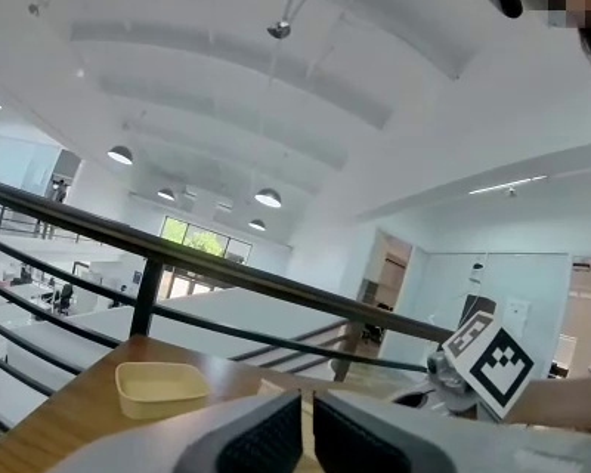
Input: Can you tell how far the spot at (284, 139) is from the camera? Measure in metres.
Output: ~4.097 metres.
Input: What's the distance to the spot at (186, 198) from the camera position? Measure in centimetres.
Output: ~587.9 centimetres.
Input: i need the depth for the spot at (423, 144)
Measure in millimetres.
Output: ~2116 millimetres.
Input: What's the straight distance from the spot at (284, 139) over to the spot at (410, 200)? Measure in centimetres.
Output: ~273.0 centimetres.
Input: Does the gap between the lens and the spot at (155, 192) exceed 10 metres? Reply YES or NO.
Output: NO.
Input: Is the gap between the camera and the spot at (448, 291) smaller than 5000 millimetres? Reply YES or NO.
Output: YES.
